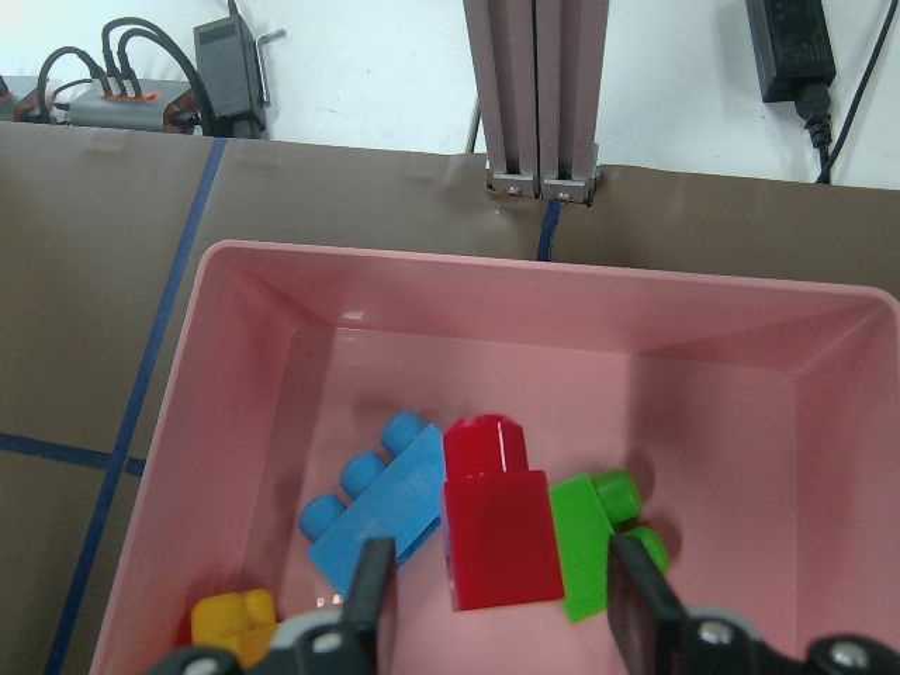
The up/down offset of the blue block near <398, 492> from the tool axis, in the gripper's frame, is 4.5 cm down.
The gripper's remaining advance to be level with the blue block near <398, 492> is 18.2 cm.
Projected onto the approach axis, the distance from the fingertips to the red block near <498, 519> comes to 2.3 cm.
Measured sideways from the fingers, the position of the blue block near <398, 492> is 4.1 cm left.
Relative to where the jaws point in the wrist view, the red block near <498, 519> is 0.4 cm up.
